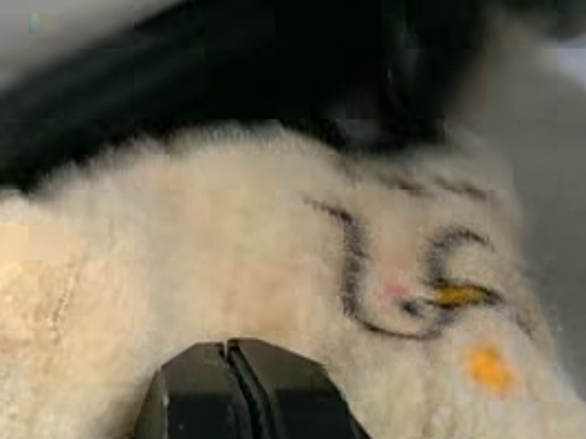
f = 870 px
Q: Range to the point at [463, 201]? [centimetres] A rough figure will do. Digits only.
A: 15
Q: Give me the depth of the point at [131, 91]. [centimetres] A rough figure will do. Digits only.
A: 13
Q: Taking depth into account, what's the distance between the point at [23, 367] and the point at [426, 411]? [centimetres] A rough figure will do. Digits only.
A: 4
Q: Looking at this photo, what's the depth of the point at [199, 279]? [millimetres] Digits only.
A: 111
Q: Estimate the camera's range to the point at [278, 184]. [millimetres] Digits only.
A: 137
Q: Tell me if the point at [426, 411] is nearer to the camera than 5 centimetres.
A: No.
